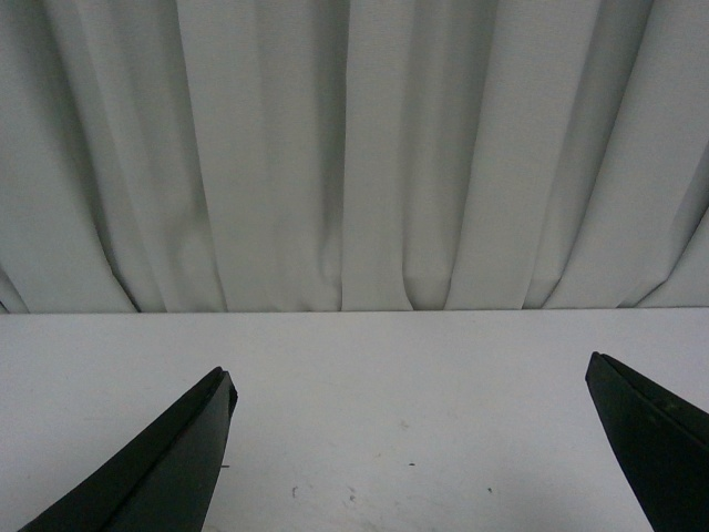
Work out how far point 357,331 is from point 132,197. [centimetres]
approximately 29.0 centimetres
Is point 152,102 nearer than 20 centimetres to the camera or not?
no
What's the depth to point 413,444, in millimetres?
approximately 394 millimetres
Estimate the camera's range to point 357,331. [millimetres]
approximately 536 millimetres
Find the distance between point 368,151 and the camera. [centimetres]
approximately 41.2 centimetres
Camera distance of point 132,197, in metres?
approximately 0.457 metres
